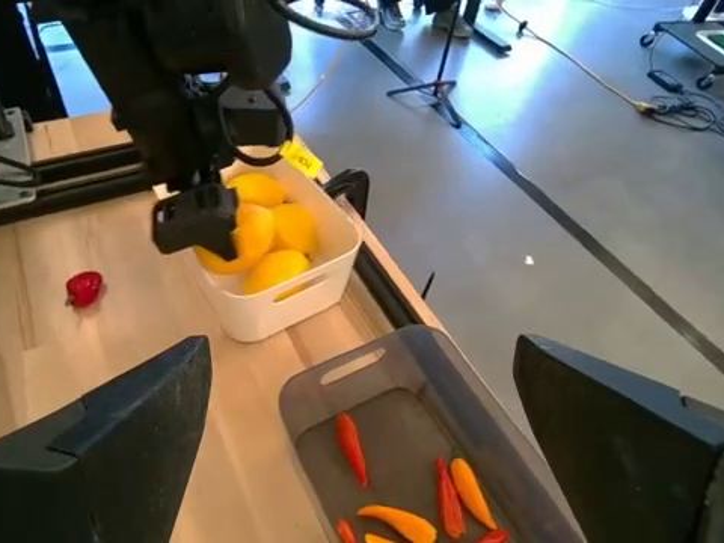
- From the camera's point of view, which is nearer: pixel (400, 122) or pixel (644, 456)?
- Pixel (644, 456)
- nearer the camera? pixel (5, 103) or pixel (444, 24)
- Pixel (5, 103)
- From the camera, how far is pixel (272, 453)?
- 0.380 meters
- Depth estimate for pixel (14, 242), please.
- 0.480 meters
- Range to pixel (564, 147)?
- 2.323 meters
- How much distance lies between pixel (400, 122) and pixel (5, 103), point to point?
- 1.800 meters
